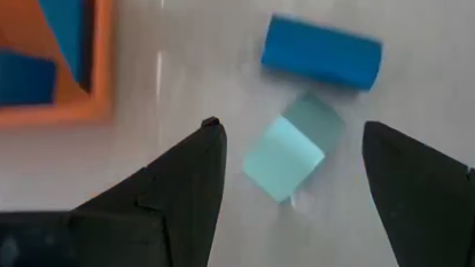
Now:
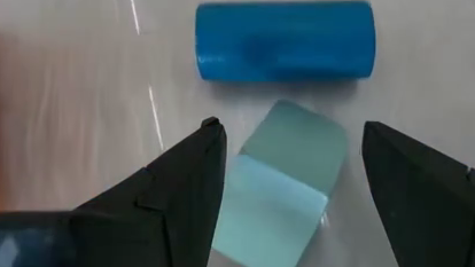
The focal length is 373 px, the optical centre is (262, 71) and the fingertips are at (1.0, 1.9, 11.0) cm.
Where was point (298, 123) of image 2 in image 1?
[315, 108]
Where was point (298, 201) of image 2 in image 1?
[306, 153]
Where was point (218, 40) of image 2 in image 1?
[280, 42]
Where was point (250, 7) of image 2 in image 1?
[305, 27]
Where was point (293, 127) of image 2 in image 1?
[312, 110]
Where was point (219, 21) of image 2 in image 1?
[284, 32]
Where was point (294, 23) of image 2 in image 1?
[330, 45]
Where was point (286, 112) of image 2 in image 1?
[307, 100]
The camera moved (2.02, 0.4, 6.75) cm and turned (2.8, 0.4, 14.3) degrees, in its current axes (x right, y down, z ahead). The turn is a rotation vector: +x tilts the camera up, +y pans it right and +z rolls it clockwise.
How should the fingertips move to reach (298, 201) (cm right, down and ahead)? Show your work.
In image 1: (306, 153)
Lens distortion: small
Without the rotation = (306, 153) rotated by (-2.8, -0.4, -14.3) degrees = (325, 159)
Disparity in y = 159 − 201 = -42 px
Pixels from centre = 159 − 71 = 88 px
Depth = (focal length × move down − pixels from centre × move ahead) / disparity = (373 × 0.4 − 88 × 6.75) / (-42) = (149.2 − 594) / (-42) = -444.8 / (-42) = 10.6 cm
Right of the camera = (x − centre x) × depth / focal length = (298 − 262) × 10.6 / 373 = 1.0 cm
Down from the camera = (y − centre y) × depth / focal length = (201 − 71) × 10.6 / 373 = 3.7 cm
Offset = (right, down, depth) − fingertips = (1.0, 3.7, 10.6) − (1.0, 1.9, 11.0) = (0.0, 1.8, -0.4) cm
Between the fingers? maybe
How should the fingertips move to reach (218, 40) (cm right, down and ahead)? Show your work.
In image 1: (280, 42)
Lens distortion: small
Without the rotation = (280, 42) rotated by (-2.8, -0.4, -14.3) degrees = (272, 57)
Disparity in x = 272 − 218 = 54 px
Pixels from centre = 272 − 262 = 10 px
Depth = (focal length × move right − pixels from centre × move ahead) / disparity = (373 × 2.02 − 10 × 6.75) / 54 = (753.46 − 67.5) / 54 = 685.96 / 54 = 12.7 cm
Right of the camera = (x − centre x) × depth / focal length = (218 − 262) × 12.7 / 373 = -1.5 cm
Down from the camera = (y − centre y) × depth / focal length = (40 − 71) × 12.7 / 373 = -1.1 cm
Offset = (right, down, depth) − fingertips = (-1.5, -1.1, 12.7) − (1.0, 1.9, 11.0) = (-2.5, -3.0, 1.7) cm
Between the fingers? no
